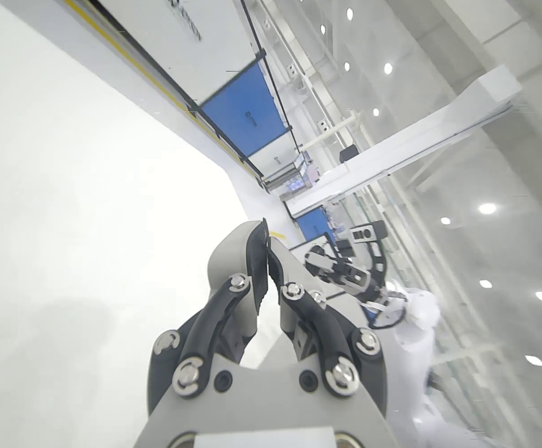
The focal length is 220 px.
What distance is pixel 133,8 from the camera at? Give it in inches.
The camera is separated from pixel 133,8 by 60.3 in.

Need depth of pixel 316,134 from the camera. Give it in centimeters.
The estimated depth of pixel 316,134 from the camera is 519.5 cm.

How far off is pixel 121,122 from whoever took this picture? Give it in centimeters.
The distance from the camera to pixel 121,122 is 35.5 cm.

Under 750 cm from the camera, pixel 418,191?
yes

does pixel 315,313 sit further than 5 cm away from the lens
yes

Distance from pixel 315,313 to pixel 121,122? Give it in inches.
The 3D distance between pixel 121,122 and pixel 315,313 comes to 17.6 in.

